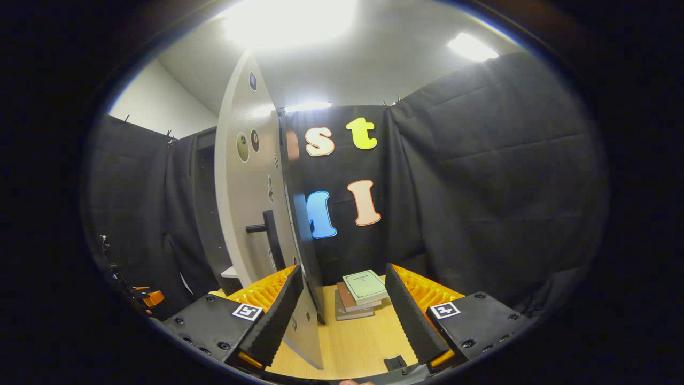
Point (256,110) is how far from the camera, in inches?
approximately 10.1 in
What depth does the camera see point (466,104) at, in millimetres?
approximately 558 mm
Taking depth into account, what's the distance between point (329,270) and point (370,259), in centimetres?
approximately 25.8 cm
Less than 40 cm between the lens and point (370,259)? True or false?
false
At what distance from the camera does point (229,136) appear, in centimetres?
approximately 15.4 cm
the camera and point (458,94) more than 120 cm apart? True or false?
false
